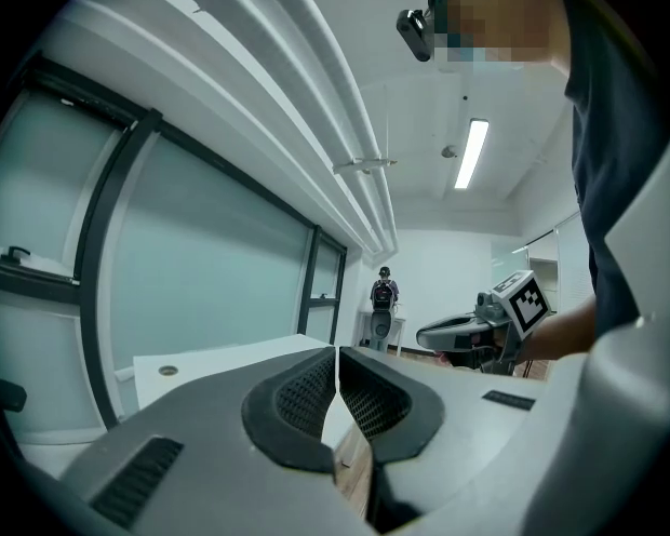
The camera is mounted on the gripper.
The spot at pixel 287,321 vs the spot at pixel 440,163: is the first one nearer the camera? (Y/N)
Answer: Y.
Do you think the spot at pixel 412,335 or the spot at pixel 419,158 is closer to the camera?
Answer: The spot at pixel 419,158.
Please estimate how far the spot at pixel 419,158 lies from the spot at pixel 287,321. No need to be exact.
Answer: 3.1m.
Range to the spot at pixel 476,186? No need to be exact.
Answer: 2.5m.
